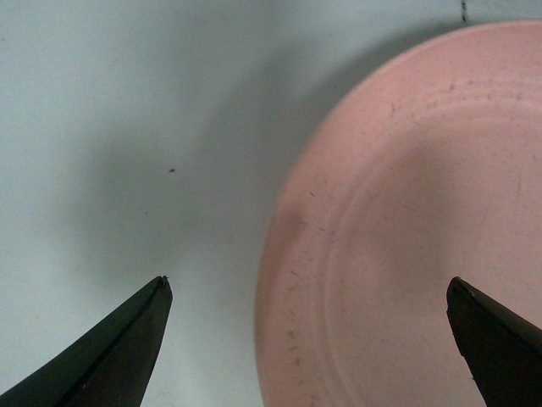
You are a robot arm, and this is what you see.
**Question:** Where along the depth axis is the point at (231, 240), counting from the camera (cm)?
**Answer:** 13.6 cm

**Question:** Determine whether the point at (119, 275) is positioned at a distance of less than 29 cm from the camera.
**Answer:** yes

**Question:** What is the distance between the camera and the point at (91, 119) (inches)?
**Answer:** 5.3 in

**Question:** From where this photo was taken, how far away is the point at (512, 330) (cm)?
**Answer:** 7.6 cm

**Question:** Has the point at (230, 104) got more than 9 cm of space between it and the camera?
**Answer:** yes

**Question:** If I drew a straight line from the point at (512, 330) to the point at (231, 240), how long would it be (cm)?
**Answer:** 9.4 cm

